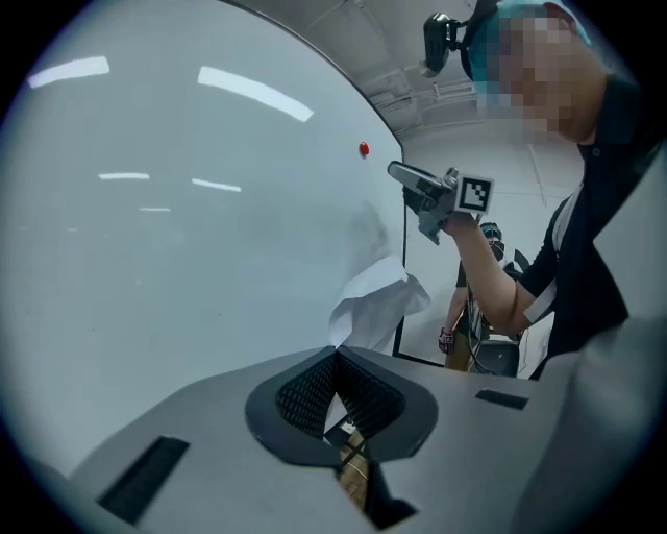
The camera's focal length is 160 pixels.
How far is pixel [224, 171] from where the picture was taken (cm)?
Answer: approximately 12.3 cm
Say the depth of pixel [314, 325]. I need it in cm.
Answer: approximately 22.7 cm
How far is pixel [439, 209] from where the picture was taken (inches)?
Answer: approximately 9.7 in
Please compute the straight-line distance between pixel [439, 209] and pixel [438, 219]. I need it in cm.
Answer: approximately 2.3 cm
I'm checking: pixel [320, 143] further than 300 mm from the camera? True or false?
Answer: false
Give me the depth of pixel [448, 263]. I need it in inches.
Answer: approximately 60.6 in
